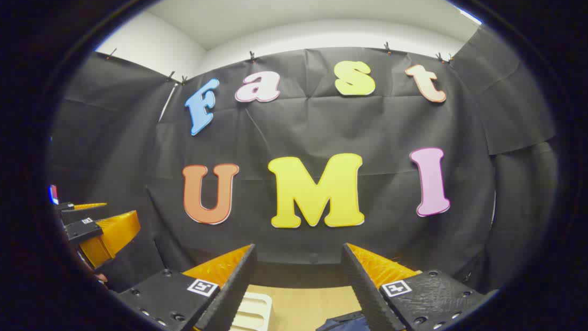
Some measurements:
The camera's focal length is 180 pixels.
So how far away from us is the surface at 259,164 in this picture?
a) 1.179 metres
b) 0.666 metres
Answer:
b
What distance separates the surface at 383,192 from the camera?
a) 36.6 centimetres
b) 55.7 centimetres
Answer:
b
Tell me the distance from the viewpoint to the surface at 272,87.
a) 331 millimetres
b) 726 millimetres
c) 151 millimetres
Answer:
b
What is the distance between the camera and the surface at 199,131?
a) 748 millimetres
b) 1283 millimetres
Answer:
a
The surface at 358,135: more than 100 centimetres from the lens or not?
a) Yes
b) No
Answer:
b
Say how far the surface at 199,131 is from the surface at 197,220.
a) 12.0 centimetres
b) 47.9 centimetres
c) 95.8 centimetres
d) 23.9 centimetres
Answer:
b
